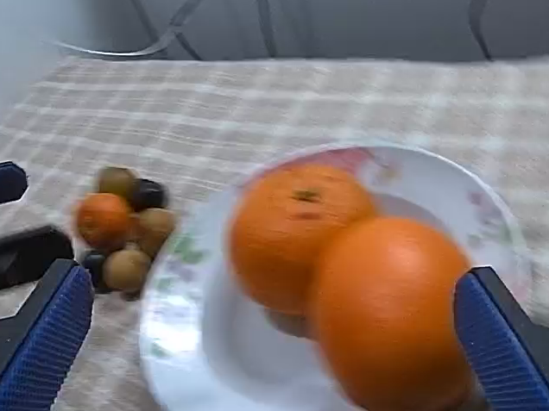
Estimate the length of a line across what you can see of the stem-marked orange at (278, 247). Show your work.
True size ≈ 7.2 cm
Opposite edges: (246, 294), (336, 166)
Size in the image = √((336 - 246)² + (294 - 166)²) = 156 px
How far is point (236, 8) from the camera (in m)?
0.641
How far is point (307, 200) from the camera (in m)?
0.229
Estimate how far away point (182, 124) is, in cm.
41.9
